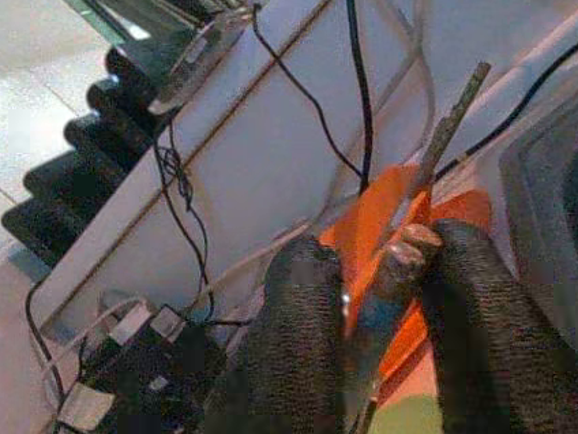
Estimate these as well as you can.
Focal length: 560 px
1. Could you figure out which of the surface at (435, 306) and the surface at (232, 224) is farther away?
The surface at (232, 224) is the farther one.
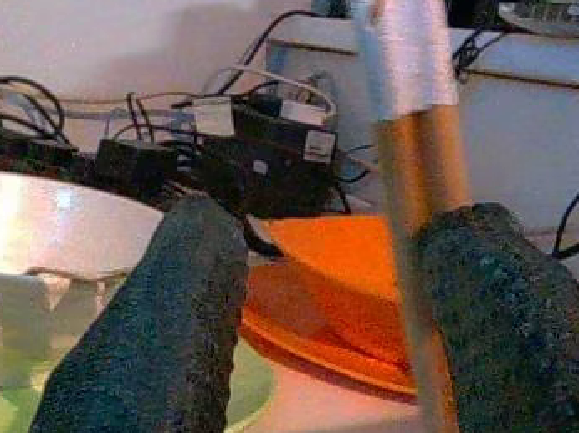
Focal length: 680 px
2. Could you figure out which of the chopsticks at (390, 34) and the surface at (141, 353) is farther away?
The chopsticks at (390, 34) is the farther one.
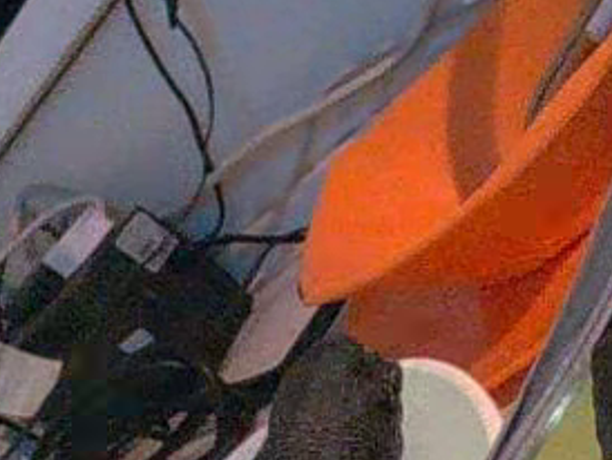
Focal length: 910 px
3. Could you figure out which of the surface at (217, 237) and the surface at (499, 342) is farther away?
The surface at (217, 237) is the farther one.
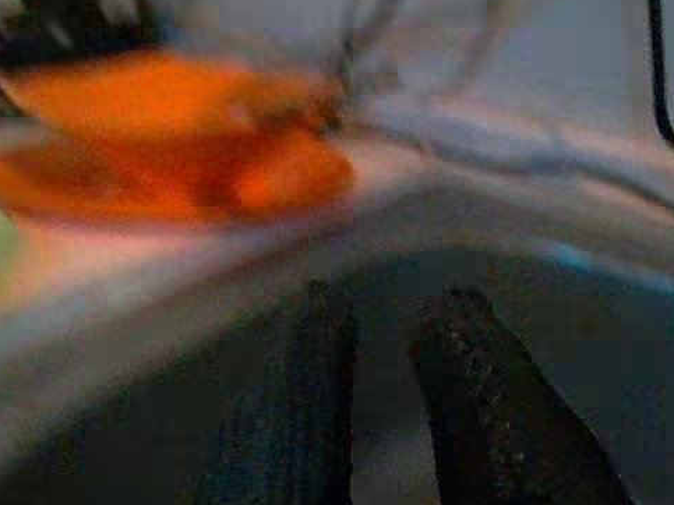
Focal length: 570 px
4. Could you figure out which of the surface at (572, 170) and the surface at (36, 335) is farther away?
The surface at (572, 170) is the farther one.
